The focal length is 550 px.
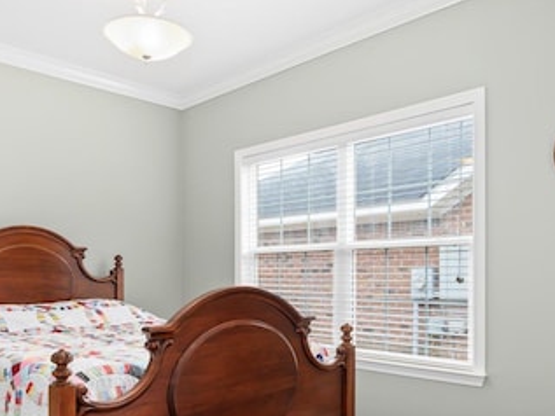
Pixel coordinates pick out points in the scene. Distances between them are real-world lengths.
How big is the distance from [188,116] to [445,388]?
3063mm

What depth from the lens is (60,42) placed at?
365 centimetres

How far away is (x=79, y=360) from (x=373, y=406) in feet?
6.83

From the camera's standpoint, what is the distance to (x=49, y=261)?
3684 mm

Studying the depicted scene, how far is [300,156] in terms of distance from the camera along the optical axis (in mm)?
4010

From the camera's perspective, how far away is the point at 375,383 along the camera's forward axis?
133 inches

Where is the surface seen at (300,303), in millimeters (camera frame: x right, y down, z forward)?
(153, 687, 3908)

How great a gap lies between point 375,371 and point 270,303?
1.35 m

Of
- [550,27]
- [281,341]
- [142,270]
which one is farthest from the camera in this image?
[142,270]

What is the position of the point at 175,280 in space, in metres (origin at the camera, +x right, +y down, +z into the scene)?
(-0.89, 0.64, 4.66)

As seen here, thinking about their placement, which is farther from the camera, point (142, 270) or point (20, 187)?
point (142, 270)

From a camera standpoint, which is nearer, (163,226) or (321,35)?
(321,35)

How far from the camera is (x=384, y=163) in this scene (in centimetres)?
353

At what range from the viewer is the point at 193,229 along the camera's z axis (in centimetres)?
470

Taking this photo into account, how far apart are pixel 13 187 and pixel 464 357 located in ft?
10.1

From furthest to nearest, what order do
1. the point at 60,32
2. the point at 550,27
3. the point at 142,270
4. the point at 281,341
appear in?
the point at 142,270, the point at 60,32, the point at 550,27, the point at 281,341

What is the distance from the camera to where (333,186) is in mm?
3781

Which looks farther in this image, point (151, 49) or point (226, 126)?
point (226, 126)

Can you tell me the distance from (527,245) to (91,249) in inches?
116

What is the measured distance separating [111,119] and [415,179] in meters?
2.42

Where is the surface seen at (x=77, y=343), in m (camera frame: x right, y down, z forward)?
(-1.00, 0.68, 2.58)

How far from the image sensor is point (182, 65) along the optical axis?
4163 millimetres

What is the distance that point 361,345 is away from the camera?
11.5 ft
